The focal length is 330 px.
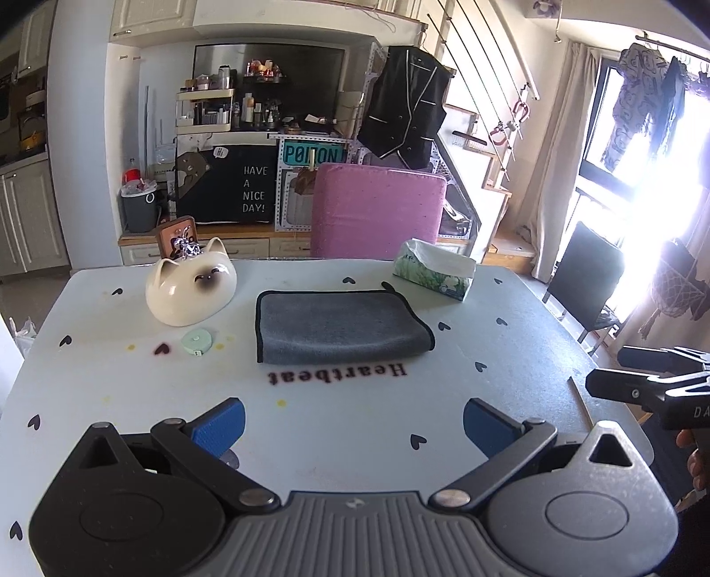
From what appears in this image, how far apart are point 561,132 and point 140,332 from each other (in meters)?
3.086

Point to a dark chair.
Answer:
(585, 284)

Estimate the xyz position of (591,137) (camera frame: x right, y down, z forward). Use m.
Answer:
(2.016, -1.569, 1.928)

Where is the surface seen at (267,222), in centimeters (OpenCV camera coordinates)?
(-52.3, -61.3, 190.7)

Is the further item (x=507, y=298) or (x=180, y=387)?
(x=507, y=298)

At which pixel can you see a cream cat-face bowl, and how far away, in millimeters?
(191,289), 499 millimeters

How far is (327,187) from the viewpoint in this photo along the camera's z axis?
1.570 meters

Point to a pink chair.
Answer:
(377, 215)

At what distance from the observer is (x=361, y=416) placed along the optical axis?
455mm

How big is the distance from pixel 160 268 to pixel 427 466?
498 millimetres

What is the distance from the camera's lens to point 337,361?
522 mm

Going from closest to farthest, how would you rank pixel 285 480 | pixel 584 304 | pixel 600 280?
pixel 285 480, pixel 600 280, pixel 584 304

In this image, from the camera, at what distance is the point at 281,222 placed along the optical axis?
6.185ft

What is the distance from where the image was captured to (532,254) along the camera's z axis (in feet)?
8.389

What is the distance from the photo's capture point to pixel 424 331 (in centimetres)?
56.4

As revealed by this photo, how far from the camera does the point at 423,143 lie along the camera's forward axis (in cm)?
166.1

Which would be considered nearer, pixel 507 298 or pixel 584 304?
pixel 507 298

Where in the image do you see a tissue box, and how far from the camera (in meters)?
[435, 268], 0.691 meters

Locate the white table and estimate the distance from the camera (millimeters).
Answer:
(355, 408), 464 millimeters

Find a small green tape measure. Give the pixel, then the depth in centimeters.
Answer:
[197,341], 49.5 centimeters

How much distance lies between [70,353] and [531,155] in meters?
3.215

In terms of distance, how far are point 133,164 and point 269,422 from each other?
2.131 meters

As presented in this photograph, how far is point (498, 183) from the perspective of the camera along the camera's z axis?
202.4cm
